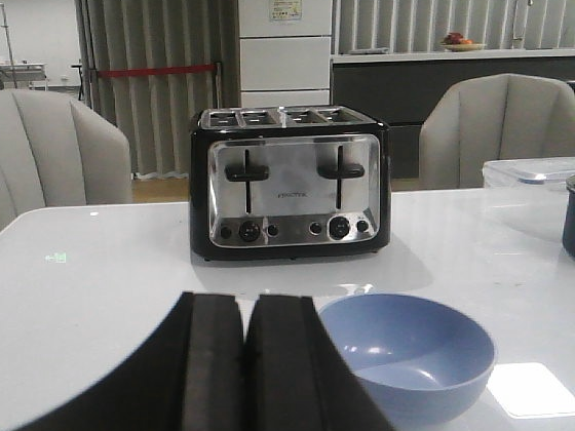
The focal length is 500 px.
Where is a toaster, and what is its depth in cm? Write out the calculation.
Location: (290, 182)
Opposite edges: (189, 185), (389, 179)
Apparent size = √((389 - 189)² + (185 - 179)²) = 200 px
Physical size ≈ 24.9 cm
Depth = focal length · physical size / apparent size = 500 · 24.9 / 200 = 62.2 cm
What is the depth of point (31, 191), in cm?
156.5
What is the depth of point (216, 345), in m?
0.095
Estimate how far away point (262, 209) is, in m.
0.634
